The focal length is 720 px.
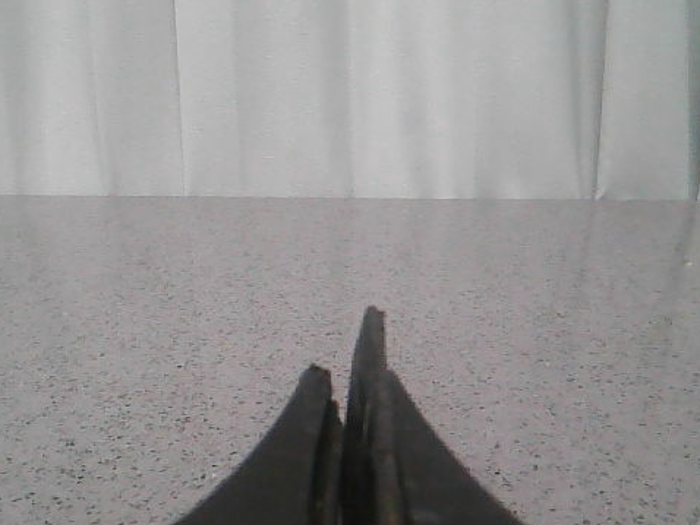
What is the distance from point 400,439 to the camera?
0.308 ft

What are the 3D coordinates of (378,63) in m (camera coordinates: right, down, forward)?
(0.029, -0.204, 0.734)

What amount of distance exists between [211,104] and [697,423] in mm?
568

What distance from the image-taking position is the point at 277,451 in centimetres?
9.2

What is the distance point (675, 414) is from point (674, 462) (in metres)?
0.04

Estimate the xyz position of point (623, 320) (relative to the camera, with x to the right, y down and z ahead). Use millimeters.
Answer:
(168, 36, 442)

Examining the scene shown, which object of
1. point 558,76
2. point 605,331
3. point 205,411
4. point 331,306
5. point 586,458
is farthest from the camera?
point 558,76

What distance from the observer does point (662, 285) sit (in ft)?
1.65

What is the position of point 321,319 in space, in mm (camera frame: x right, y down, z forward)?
(-18, 36, 447)

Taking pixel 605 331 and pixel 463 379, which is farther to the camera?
pixel 605 331

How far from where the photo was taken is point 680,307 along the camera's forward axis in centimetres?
46.4

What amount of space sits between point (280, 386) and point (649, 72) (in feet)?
1.84

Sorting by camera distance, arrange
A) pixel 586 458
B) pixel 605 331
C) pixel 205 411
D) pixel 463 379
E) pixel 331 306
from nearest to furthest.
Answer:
pixel 586 458 < pixel 205 411 < pixel 463 379 < pixel 605 331 < pixel 331 306

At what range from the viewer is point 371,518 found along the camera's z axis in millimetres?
88

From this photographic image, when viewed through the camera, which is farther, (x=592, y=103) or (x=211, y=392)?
(x=592, y=103)

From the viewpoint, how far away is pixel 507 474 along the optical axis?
29.1cm

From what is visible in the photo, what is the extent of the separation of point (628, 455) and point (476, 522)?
258mm

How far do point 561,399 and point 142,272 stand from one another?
0.32 meters

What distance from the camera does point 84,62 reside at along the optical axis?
0.74 m

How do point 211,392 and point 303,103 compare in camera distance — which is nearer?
point 211,392

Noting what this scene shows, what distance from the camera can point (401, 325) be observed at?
1.432 feet

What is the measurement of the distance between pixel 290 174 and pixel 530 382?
0.46 meters

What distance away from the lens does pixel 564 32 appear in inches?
28.52
